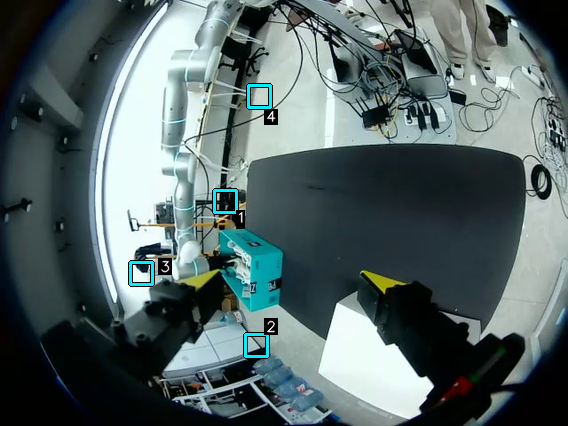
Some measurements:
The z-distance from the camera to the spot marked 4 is 2.58 m.
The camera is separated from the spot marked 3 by 2.64 m.
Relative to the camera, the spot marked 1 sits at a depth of 2.95 m.
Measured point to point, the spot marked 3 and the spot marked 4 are 3.89 m apart.
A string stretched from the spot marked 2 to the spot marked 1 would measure 2.59 m.
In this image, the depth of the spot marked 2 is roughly 2.60 m.
